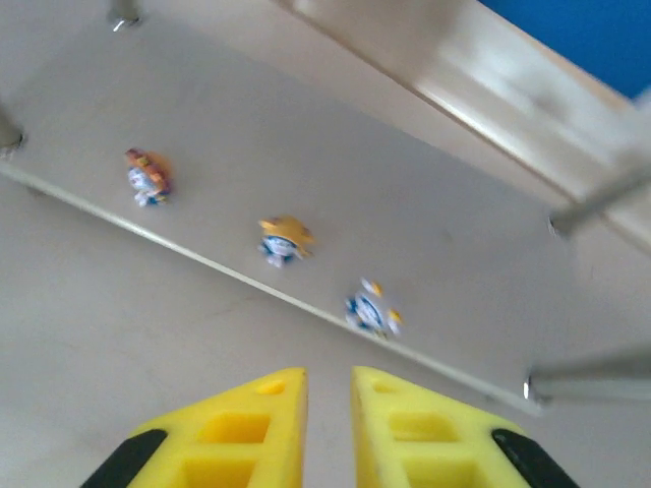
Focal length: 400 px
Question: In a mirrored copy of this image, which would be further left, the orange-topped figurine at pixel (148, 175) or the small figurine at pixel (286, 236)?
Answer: the small figurine

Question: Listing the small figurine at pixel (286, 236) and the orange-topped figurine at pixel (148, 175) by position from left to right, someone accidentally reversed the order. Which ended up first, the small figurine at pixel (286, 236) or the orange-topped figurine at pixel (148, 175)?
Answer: the small figurine

